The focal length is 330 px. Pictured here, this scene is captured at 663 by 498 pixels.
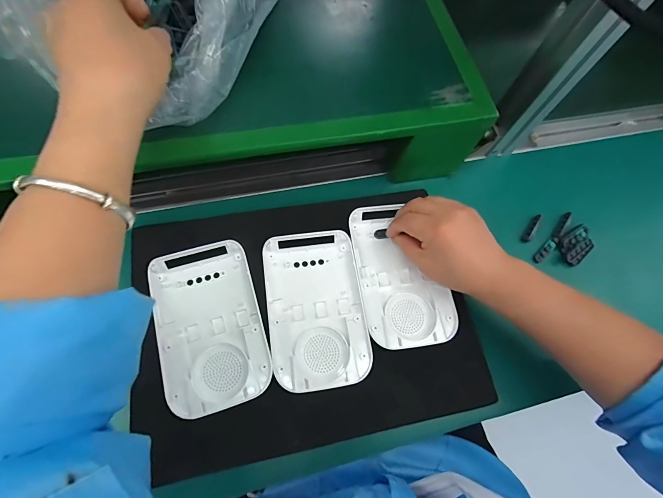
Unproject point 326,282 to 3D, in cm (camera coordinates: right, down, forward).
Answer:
(-0.5, 3.7, 36.5)

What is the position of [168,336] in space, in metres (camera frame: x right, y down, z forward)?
(-0.155, 0.083, 0.317)

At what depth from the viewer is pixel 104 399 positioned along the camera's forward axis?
0.17 meters

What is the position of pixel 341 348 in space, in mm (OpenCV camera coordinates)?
(10, 100, 334)

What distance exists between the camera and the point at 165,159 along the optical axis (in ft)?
1.00

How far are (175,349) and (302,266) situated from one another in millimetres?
147

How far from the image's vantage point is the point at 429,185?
1.439 feet

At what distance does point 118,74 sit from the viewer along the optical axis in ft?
0.69

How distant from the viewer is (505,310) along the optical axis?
30.8cm

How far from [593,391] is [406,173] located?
286 mm

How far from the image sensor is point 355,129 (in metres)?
0.34

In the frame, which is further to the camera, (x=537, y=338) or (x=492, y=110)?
(x=492, y=110)

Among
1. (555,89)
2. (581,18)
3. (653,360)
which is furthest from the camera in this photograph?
(555,89)

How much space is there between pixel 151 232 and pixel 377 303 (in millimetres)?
263

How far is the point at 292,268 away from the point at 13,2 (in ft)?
0.97

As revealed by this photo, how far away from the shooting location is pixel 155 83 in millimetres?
228

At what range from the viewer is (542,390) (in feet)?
1.14

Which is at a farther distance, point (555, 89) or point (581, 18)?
point (555, 89)

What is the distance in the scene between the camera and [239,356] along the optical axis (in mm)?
322

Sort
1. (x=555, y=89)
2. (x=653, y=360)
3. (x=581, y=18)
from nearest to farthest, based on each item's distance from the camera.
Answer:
(x=653, y=360) → (x=581, y=18) → (x=555, y=89)

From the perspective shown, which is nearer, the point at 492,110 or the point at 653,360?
the point at 653,360

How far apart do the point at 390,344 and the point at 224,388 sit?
163 millimetres

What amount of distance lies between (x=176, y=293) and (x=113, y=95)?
194mm
